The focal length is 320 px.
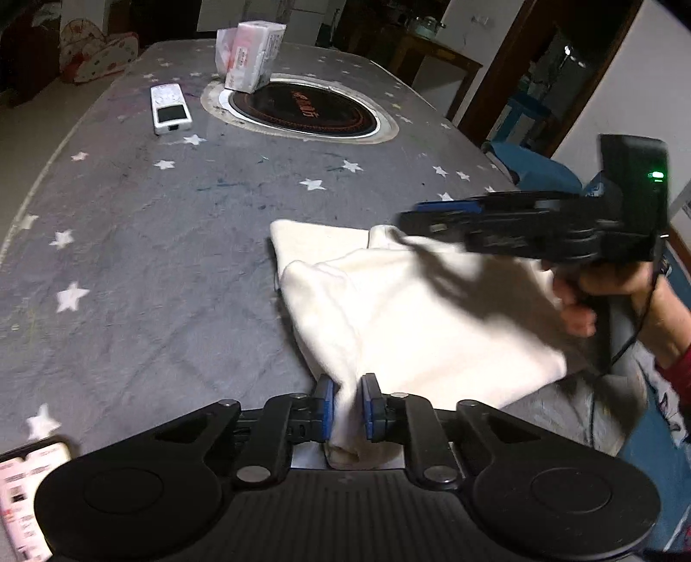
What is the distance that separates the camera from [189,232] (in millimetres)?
217

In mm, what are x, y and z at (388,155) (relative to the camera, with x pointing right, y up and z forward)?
(54, 194, 384)

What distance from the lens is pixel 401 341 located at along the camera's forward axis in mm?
197

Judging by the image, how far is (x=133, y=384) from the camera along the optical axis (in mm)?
146

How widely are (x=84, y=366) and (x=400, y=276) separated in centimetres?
22.0

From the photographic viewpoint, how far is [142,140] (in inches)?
10.65

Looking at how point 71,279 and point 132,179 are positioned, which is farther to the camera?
point 132,179

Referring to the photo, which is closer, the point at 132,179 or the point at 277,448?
the point at 277,448

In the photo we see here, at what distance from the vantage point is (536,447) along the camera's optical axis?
63 millimetres

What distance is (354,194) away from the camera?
11.96 inches

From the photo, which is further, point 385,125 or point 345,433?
point 385,125

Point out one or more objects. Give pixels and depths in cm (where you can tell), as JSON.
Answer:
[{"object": "cream-white garment", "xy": [415, 311], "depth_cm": 21.5}, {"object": "round black induction hob", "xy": [302, 108], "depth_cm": 42.2}, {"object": "white remote", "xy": [171, 109], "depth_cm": 29.9}, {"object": "phone", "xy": [30, 489]}, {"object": "grey star-print tablecloth", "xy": [151, 242], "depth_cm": 20.2}, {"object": "wrapped white box", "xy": [253, 54], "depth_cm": 36.0}]

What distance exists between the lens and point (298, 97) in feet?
1.46

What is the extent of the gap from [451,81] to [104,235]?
2.90m

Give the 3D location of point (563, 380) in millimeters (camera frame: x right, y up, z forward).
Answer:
(205, -72, 248)

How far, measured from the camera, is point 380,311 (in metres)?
0.21

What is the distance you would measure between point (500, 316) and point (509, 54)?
2555 millimetres

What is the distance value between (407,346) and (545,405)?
147mm
